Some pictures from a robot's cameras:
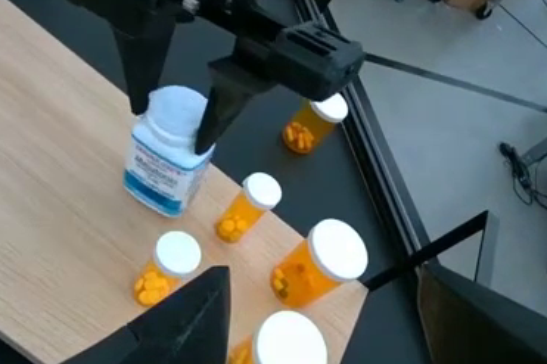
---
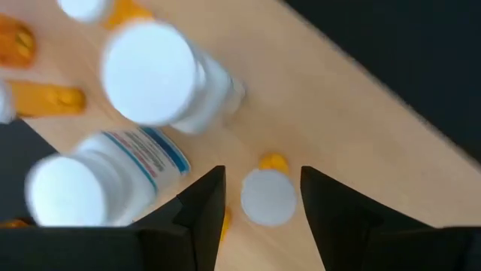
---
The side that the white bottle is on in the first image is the left.
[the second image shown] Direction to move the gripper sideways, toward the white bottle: left.
